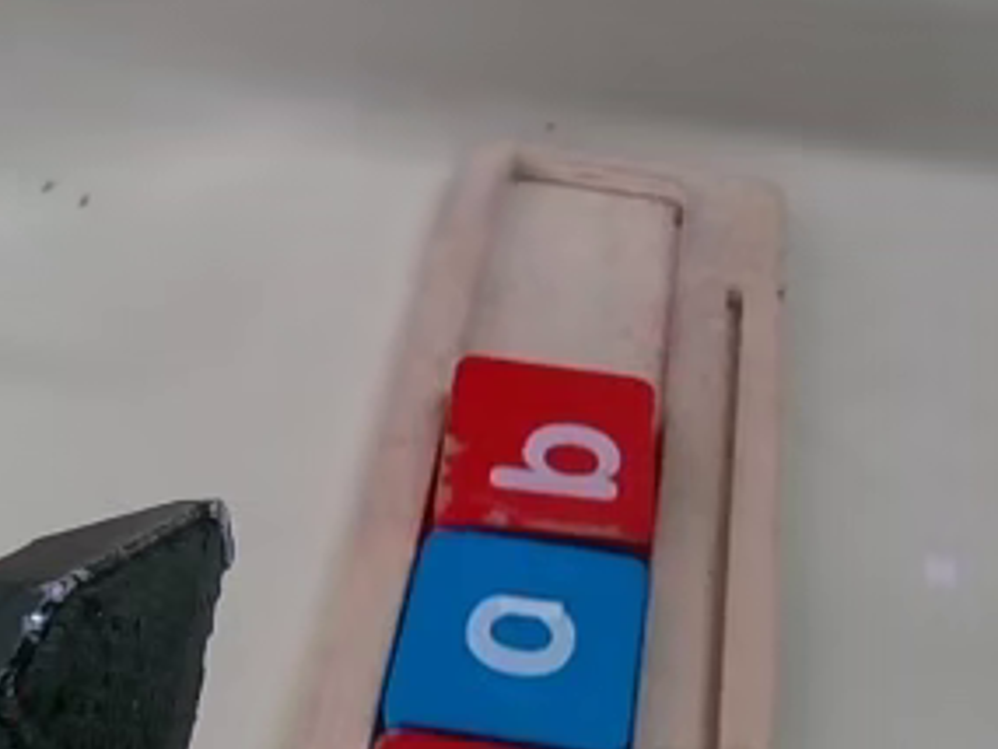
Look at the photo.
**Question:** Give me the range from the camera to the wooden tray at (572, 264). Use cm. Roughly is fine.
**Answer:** It's roughly 24 cm from the lens.

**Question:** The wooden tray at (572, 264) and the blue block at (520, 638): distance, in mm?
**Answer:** 79 mm or so.

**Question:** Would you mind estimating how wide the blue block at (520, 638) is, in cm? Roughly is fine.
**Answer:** roughly 3 cm

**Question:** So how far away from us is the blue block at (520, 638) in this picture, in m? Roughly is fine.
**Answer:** The blue block at (520, 638) sits about 0.18 m away.

